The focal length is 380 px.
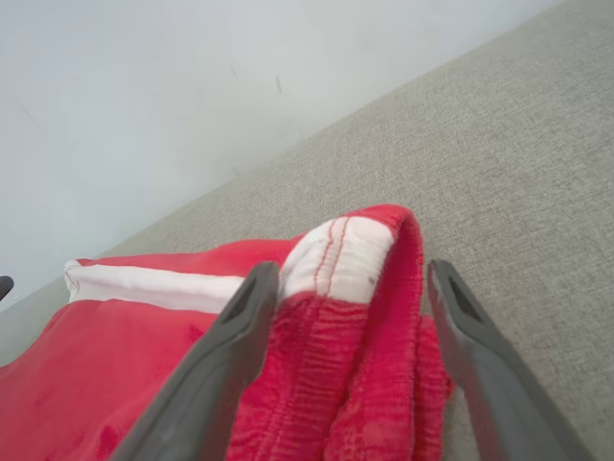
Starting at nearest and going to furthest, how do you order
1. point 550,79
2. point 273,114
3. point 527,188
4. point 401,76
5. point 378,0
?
1. point 527,188
2. point 550,79
3. point 378,0
4. point 401,76
5. point 273,114

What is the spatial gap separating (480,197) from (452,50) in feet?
0.951

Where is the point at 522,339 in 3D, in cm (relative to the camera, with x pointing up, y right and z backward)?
(-3.3, 6.5, -10.2)

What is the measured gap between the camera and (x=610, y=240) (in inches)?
4.12

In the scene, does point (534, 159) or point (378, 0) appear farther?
point (378, 0)

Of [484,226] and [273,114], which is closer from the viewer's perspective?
[484,226]

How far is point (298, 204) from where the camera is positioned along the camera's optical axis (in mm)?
220

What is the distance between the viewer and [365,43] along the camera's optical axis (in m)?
0.376

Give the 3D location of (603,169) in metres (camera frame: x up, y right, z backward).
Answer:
(0.023, 0.106, -0.121)

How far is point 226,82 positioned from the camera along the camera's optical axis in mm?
413

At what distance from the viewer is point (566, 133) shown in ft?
0.461

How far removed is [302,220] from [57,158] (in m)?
0.407

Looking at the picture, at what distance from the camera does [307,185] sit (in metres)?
0.229

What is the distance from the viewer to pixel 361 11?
35.8 cm

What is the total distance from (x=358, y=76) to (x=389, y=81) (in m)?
0.033

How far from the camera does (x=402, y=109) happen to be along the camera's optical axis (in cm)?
22.5

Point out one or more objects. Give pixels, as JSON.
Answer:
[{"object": "bunched elastic waistband", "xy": [343, 356]}]

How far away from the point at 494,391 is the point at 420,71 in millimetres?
387
